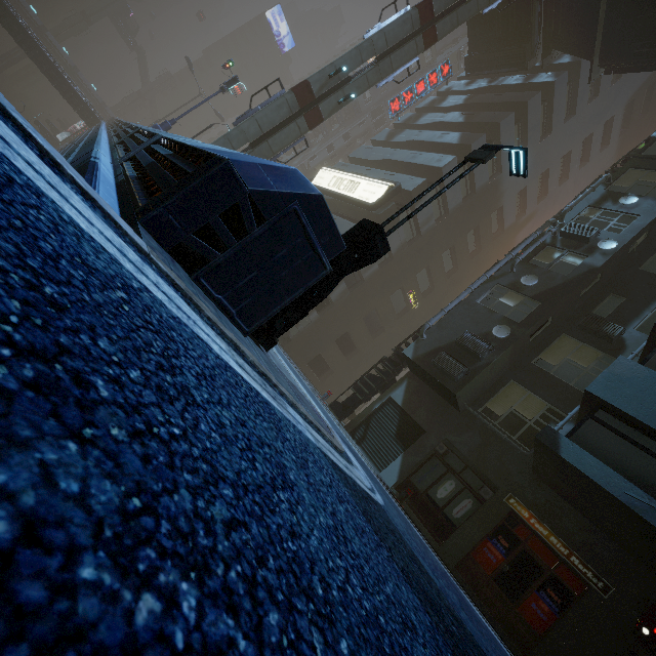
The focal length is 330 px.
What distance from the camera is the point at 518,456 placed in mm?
11367

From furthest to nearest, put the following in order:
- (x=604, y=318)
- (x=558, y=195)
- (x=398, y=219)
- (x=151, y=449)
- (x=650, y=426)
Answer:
1. (x=558, y=195)
2. (x=398, y=219)
3. (x=604, y=318)
4. (x=650, y=426)
5. (x=151, y=449)

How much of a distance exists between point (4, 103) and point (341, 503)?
10.8 ft

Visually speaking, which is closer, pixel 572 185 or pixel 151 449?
pixel 151 449

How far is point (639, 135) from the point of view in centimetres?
3516

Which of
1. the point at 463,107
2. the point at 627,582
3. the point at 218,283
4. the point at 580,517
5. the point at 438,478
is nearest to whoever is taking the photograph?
the point at 218,283

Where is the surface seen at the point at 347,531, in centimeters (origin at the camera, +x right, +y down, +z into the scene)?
(12, 124, 199)

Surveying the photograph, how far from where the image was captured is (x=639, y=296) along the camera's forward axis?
1321cm

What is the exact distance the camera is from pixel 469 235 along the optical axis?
98.5 ft

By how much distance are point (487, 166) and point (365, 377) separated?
21.3m

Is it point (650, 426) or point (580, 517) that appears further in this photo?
point (580, 517)

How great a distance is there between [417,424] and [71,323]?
46.0ft

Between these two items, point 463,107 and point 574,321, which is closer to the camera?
point 574,321

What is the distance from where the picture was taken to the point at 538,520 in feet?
32.9

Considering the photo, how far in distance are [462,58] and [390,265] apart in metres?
46.4

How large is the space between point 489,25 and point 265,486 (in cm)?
3808

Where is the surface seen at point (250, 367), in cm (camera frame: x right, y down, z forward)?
(-81, 41, 343)

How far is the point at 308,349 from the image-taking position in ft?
84.7

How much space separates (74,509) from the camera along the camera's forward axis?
0.52 m

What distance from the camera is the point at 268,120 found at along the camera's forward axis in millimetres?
17625

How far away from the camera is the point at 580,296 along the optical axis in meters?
13.7

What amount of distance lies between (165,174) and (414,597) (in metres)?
5.39

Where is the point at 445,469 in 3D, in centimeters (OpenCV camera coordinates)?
(441, 534, 1234)
